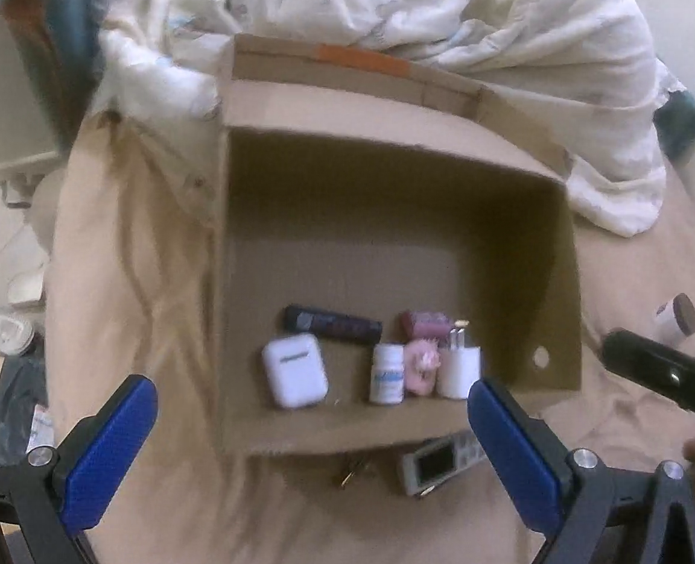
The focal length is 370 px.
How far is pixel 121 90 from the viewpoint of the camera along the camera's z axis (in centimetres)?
25.8

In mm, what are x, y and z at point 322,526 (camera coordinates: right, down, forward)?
(-15, 190, 243)

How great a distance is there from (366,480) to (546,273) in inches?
9.33

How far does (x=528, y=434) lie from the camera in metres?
0.081

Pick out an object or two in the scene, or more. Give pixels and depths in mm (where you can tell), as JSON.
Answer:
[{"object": "brown lid", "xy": [687, 316]}, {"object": "open brown cardboard box", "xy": [555, 281], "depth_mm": 296}, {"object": "tan bedsheet", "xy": [257, 522], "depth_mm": 232}]

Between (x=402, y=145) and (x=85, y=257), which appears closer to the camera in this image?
(x=402, y=145)

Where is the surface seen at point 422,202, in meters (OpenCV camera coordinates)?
(0.070, -0.073, 0.335)

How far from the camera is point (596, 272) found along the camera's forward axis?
1.428 ft

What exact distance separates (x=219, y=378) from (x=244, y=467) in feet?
0.380

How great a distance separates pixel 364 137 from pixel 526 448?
0.195 metres

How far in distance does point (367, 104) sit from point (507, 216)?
17.9 centimetres

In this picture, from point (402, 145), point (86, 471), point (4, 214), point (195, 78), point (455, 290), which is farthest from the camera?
point (4, 214)

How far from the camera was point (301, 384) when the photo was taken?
269mm

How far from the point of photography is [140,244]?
0.969 feet

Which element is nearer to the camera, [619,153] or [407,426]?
[407,426]

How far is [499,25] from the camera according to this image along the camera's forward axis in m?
0.385

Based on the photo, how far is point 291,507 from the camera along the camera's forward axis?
24.4 centimetres

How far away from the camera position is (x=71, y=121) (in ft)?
1.156
